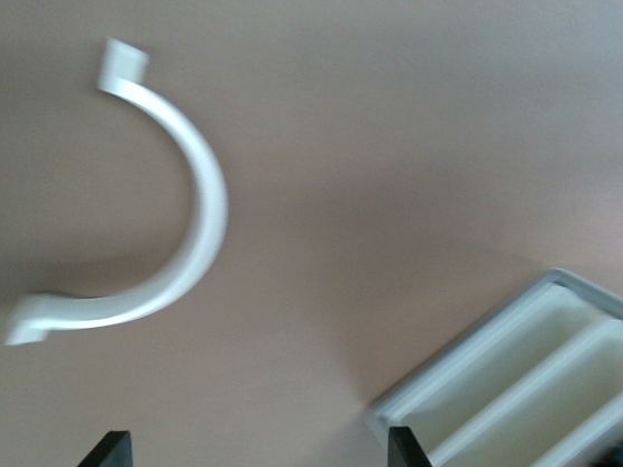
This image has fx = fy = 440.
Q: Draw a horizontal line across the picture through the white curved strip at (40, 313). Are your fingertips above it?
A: No.
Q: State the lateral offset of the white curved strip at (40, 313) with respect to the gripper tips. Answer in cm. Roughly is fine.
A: 15 centimetres to the left.
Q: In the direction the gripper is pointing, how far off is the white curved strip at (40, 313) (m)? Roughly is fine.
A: 0.12 metres.
